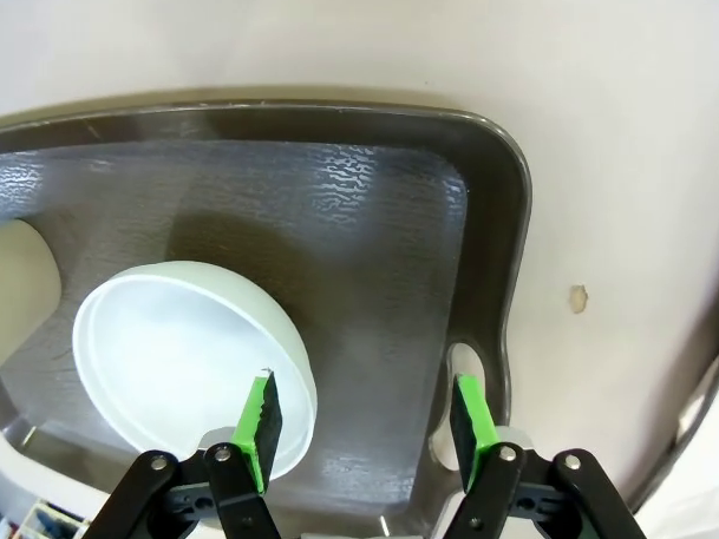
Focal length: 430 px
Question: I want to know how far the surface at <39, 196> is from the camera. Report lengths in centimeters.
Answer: I'd estimate 19.2 centimeters.

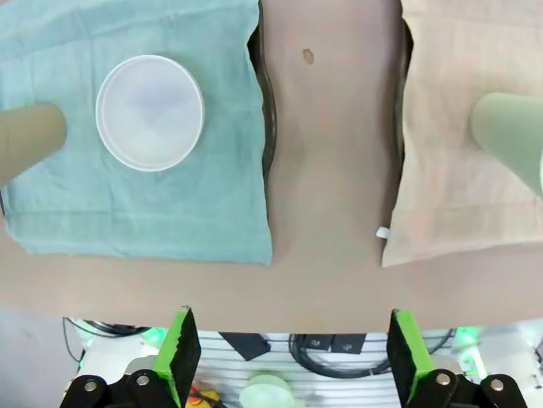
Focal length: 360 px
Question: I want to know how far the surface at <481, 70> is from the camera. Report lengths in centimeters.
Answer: I'd estimate 32.1 centimeters.

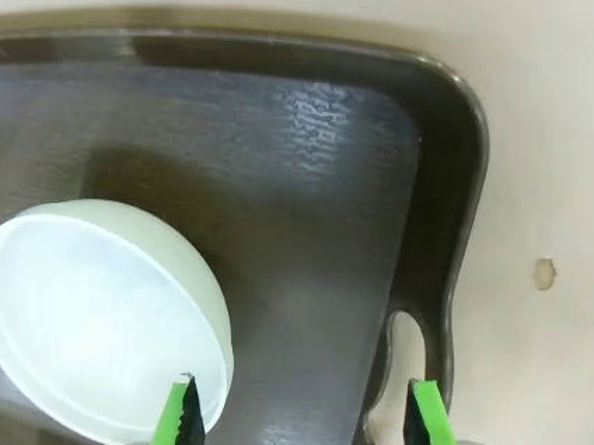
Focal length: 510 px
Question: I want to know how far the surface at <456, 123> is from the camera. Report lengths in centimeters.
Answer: I'd estimate 15.4 centimeters.

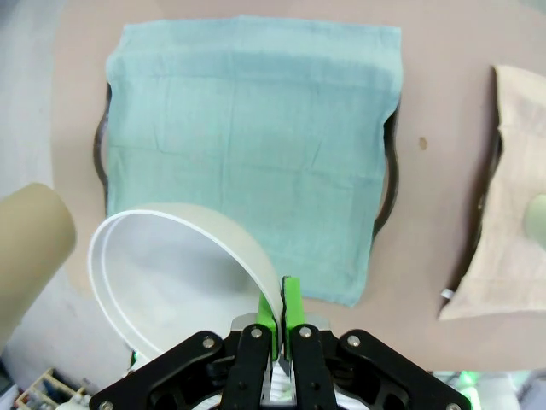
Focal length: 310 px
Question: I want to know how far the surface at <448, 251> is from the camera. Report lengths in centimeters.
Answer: I'd estimate 37.6 centimeters.

